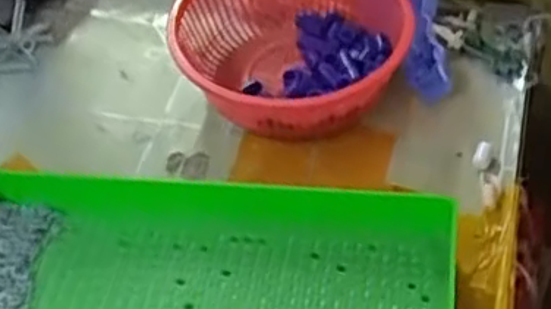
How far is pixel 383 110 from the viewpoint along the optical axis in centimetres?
50.6

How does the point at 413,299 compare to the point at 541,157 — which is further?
the point at 541,157

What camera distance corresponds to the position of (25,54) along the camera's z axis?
1.821ft

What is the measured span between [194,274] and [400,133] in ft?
0.481

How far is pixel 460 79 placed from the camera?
20.32 inches

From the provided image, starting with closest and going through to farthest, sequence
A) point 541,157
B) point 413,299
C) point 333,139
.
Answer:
point 413,299
point 333,139
point 541,157

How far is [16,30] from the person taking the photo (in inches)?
22.20

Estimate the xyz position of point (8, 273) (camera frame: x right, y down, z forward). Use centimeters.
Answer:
(-12.8, 5.7, 43.4)

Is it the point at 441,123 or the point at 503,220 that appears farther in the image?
the point at 441,123

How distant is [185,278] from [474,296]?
142 millimetres

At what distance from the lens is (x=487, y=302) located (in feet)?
1.361

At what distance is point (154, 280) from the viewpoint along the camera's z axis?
43.0 cm

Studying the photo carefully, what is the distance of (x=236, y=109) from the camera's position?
0.468m

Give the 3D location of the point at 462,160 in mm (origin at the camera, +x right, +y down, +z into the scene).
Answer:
(106, 3, 480)

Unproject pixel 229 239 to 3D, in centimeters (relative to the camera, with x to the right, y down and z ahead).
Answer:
(-2.3, 4.3, 44.2)

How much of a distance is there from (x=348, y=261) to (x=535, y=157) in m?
0.229

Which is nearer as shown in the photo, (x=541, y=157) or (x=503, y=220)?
(x=503, y=220)

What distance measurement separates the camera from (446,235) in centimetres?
42.2

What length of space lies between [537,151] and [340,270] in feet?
0.767

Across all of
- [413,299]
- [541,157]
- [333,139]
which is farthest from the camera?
[541,157]

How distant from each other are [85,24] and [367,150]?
0.697 ft

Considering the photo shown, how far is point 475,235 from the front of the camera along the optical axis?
44.6 centimetres

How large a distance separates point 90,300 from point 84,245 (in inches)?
1.31
